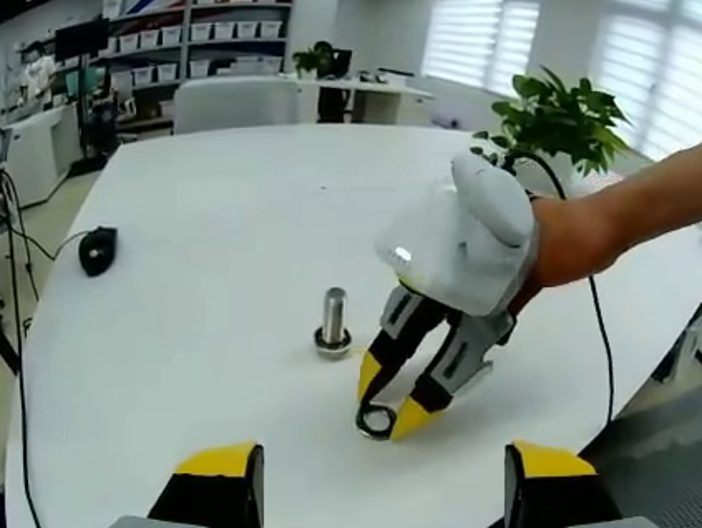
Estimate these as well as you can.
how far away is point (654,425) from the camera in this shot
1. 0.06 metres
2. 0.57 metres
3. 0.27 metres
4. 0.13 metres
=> 3
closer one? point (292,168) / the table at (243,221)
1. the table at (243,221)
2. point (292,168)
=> 1
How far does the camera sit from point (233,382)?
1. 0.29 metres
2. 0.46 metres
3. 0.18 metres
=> 1
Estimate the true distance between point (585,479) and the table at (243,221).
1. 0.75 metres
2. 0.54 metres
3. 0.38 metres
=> 2
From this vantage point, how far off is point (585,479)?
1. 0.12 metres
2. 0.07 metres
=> 2
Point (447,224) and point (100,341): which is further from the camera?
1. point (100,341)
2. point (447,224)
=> 1
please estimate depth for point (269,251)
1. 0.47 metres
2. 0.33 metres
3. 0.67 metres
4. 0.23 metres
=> 1
